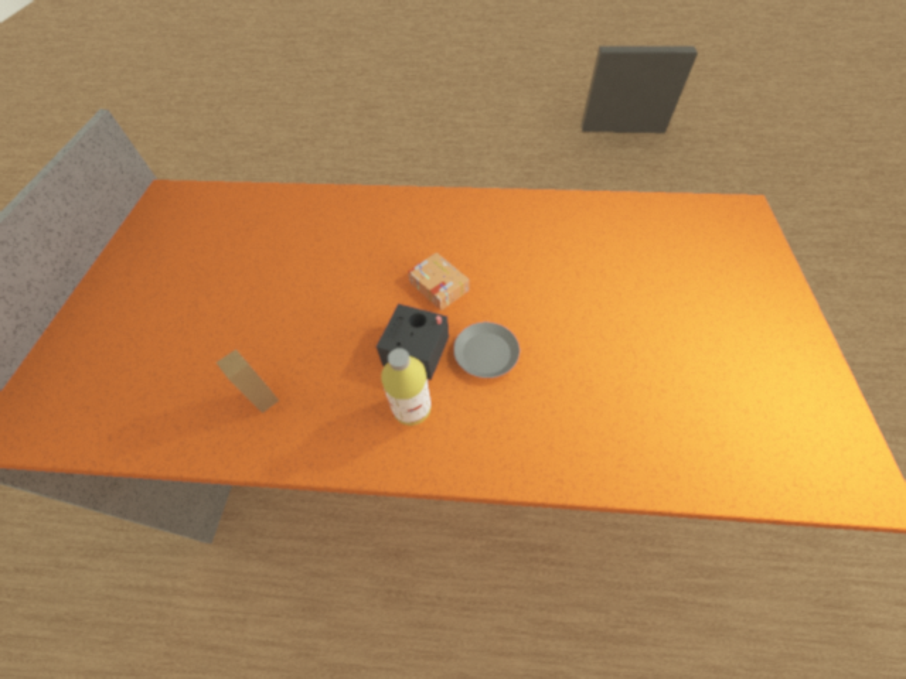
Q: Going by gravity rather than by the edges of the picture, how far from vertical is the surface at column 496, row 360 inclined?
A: Roughly 90 degrees
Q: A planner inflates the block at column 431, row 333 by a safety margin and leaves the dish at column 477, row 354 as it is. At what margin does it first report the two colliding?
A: Roughly 1.9 cm
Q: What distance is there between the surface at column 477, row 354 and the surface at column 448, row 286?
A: Roughly 15.7 cm
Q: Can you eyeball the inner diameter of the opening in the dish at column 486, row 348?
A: Roughly 12.2 cm
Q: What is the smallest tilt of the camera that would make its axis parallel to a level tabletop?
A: Roughly 57 degrees
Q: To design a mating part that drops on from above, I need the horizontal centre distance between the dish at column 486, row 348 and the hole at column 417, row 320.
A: Roughly 13.2 cm
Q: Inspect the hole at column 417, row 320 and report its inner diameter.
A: Roughly 3.4 cm
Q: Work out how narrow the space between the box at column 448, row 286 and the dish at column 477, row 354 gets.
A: Roughly 7.6 cm
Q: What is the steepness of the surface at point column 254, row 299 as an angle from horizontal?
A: Roughly 0 degrees
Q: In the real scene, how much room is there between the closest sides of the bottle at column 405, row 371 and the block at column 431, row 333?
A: Roughly 2.8 cm
